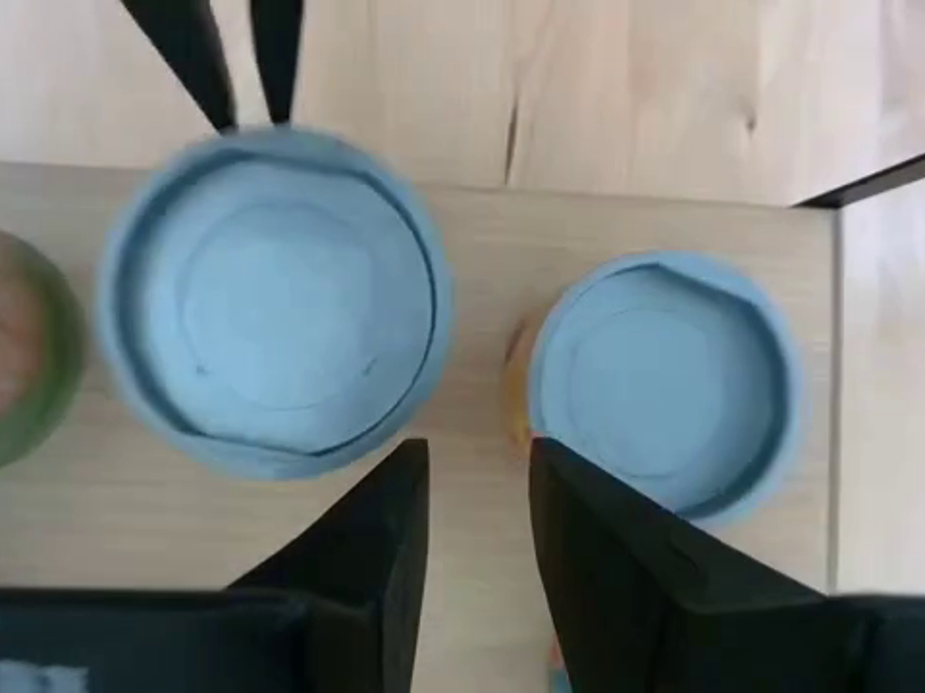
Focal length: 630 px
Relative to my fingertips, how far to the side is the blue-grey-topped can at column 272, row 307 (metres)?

left by 0.04

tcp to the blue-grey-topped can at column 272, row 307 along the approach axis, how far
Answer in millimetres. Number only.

18

